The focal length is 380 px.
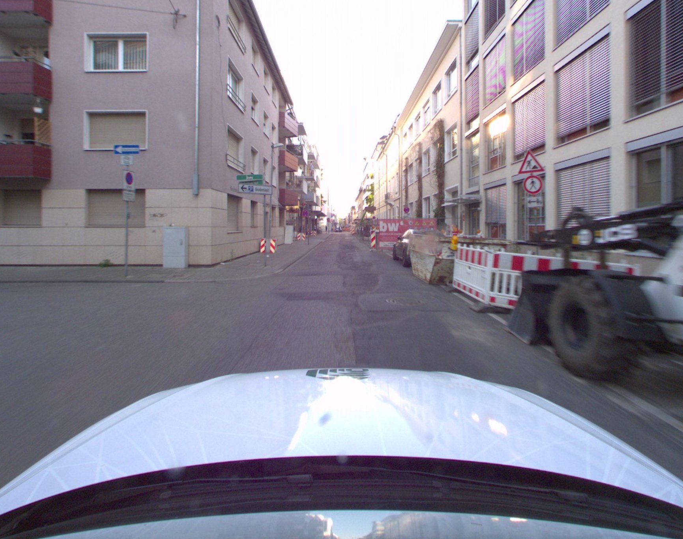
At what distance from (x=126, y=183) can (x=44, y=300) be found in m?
4.55

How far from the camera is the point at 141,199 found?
13465 millimetres

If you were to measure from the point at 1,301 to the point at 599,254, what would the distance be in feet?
35.8

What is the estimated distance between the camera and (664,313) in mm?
3720

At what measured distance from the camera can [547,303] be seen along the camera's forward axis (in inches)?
177

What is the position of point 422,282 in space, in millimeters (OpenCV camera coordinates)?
(2164, 298, 10395)

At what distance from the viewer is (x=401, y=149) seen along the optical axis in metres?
43.6

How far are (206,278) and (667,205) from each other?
1071 cm

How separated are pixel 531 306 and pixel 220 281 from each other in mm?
8758

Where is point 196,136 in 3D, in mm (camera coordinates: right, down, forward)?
(-5144, -4672, 13010)

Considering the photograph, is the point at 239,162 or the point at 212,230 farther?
the point at 239,162

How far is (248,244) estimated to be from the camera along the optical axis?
69.8 ft

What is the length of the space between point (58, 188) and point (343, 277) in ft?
35.5

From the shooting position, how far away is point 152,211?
42.7 ft

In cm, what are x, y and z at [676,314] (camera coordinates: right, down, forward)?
(303, 39, 361)

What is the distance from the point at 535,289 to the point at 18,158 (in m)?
15.6

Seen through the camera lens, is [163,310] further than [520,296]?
Yes

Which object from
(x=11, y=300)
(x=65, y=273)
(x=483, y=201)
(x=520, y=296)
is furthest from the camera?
(x=483, y=201)

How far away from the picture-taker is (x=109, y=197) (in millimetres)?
13467

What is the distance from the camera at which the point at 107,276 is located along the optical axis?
459 inches

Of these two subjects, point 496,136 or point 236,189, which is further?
point 496,136

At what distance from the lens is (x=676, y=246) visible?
3.48 metres

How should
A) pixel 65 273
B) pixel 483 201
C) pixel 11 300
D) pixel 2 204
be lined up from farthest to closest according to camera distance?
pixel 483 201 → pixel 2 204 → pixel 65 273 → pixel 11 300
